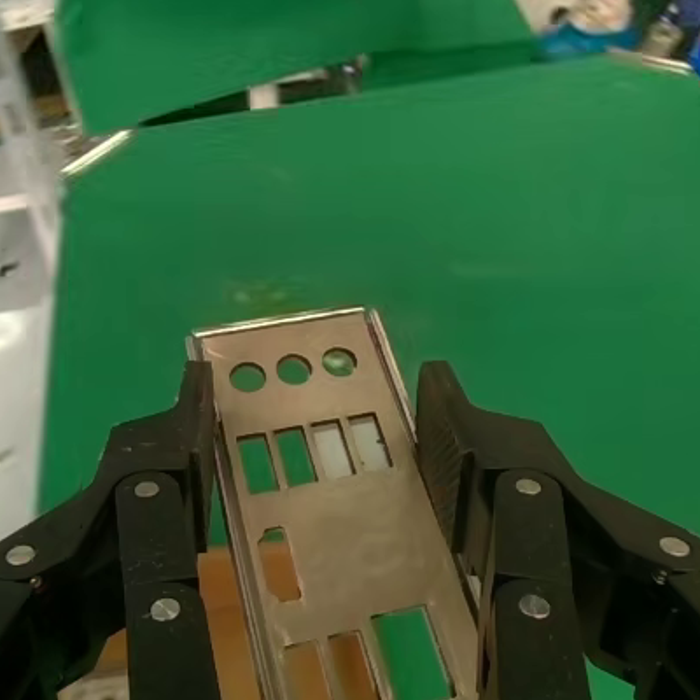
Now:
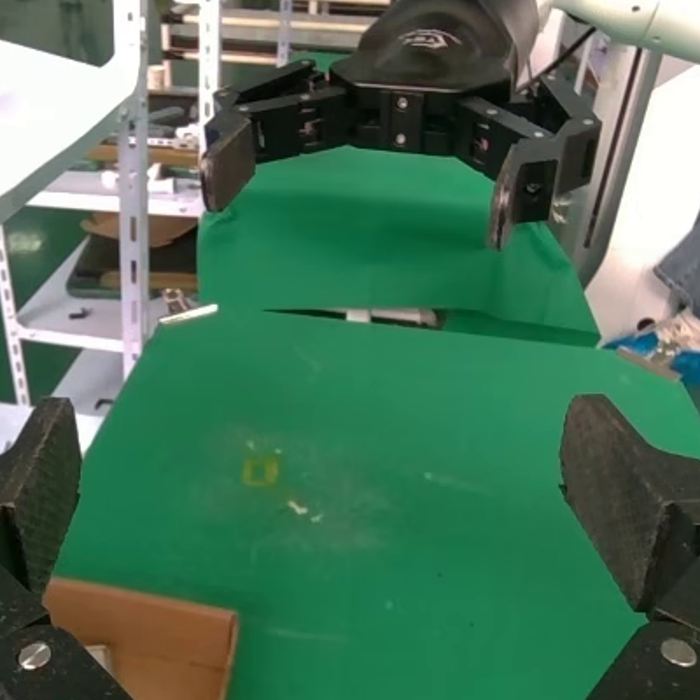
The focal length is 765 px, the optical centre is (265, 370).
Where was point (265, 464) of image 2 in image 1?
[267, 314]
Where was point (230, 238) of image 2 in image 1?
[93, 40]
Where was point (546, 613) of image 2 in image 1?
[659, 397]
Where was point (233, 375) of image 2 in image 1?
[183, 214]
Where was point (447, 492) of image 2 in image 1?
[491, 285]
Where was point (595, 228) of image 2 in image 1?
out of view
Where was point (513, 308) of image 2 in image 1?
[439, 34]
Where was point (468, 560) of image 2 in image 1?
[549, 362]
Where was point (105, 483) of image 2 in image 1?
[87, 404]
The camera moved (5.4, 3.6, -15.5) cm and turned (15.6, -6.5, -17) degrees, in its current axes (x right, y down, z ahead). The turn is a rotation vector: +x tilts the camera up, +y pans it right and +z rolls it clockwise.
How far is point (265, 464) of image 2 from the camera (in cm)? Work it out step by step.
Same point in image 1: (267, 314)
Lens distortion: small
With the camera's turn undone = (267, 314) rotated by (-15.6, 6.5, 17) degrees = (340, 538)
Shift in x = 340 − 265 = 75 px
Pixels from centre = 340 − 265 = 75 px
Depth = (focal length × move right − pixels from centre × move ahead) ÷ shift = (765 × 5.4 − 75 × (-15.5)) ÷ 75 = (4131 − (-1162.5)) ÷ 75 = 5293.5 ÷ 75 = 70.6 cm
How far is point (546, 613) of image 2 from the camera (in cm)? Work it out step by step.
Same point in image 1: (659, 397)
Lens distortion: small
With the camera's turn undone = (659, 397) rotated by (-15.6, 6.5, 17) degrees = (747, 769)
Shift in x = 747 − 546 = 201 px
Pixels from centre = 747 − 265 = 482 px
Depth = (focal length × move right − pixels from centre × move ahead) ÷ shift = (765 × 5.4 − 482 × (-15.5)) ÷ 201 = (4131 − (-7471)) ÷ 201 = 11602 ÷ 201 = 57.7 cm
